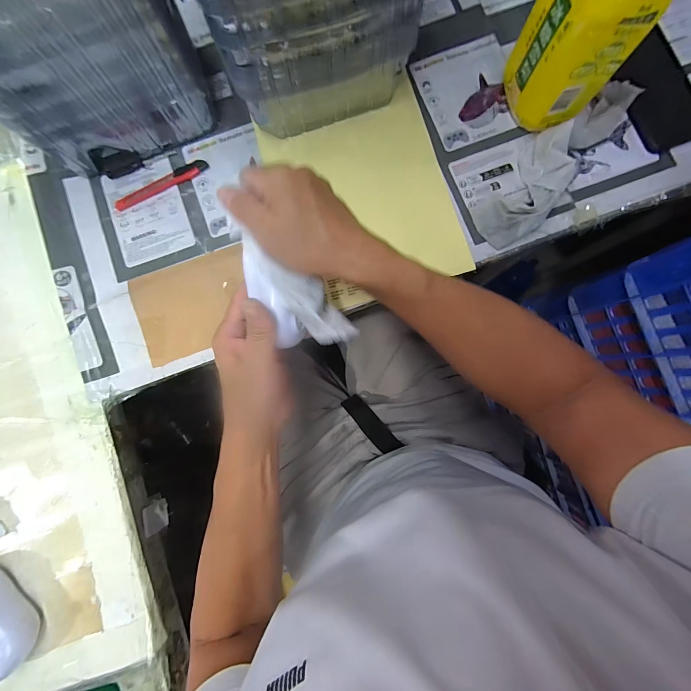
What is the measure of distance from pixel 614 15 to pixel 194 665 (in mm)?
675

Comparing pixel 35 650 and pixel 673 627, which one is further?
pixel 35 650

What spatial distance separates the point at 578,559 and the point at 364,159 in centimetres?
43.4

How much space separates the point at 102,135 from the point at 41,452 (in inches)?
14.36

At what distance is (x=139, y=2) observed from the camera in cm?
26.4

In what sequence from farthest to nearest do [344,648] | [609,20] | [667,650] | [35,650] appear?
[35,650] > [609,20] > [344,648] > [667,650]

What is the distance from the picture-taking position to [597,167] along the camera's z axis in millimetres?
383

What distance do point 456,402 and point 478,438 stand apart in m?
0.063

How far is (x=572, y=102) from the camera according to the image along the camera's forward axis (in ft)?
1.131

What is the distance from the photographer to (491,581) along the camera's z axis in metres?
0.186

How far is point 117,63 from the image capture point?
0.952ft

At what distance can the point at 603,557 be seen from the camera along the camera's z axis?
0.576 feet

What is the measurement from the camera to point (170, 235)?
0.390m

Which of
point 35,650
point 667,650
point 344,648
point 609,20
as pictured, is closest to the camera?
point 667,650

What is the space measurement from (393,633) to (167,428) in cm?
88.1

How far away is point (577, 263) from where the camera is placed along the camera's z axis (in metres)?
0.744

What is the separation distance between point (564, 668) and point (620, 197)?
0.467 m

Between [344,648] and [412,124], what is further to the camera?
[412,124]

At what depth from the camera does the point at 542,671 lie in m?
0.142

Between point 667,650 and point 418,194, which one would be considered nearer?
point 667,650

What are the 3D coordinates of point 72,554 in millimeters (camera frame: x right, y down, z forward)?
(-303, 231, 349)

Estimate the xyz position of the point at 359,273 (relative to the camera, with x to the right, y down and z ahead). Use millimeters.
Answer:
(11, -57, 248)

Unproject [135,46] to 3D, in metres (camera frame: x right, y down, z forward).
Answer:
(-0.190, -0.270, 0.284)
